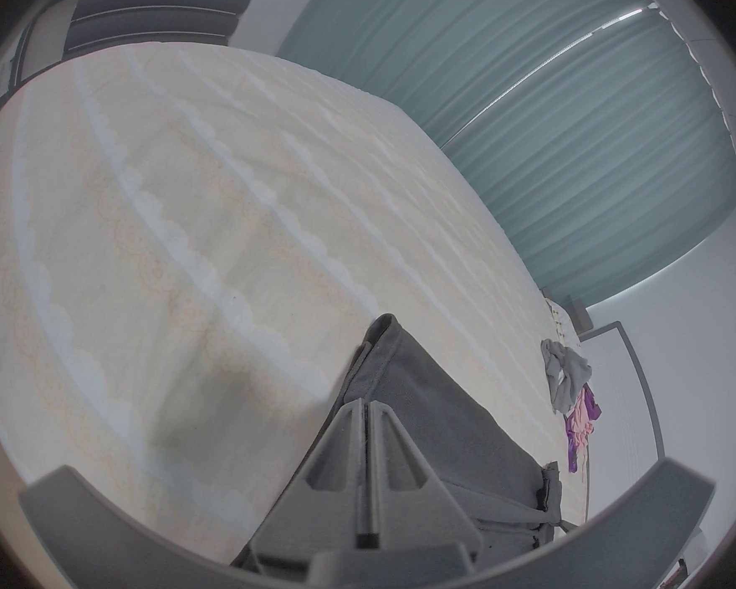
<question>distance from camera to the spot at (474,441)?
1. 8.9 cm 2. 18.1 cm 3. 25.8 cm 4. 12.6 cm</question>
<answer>2. 18.1 cm</answer>
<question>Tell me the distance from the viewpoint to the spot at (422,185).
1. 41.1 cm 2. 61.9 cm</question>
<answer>1. 41.1 cm</answer>
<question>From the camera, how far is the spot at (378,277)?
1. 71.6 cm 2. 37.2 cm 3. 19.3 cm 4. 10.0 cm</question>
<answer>3. 19.3 cm</answer>
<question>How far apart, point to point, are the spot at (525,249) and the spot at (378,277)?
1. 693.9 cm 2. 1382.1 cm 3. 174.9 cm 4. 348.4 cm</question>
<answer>3. 174.9 cm</answer>
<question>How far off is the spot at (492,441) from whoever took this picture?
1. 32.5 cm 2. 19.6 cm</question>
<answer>2. 19.6 cm</answer>
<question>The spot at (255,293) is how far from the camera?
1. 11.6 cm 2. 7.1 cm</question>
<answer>1. 11.6 cm</answer>
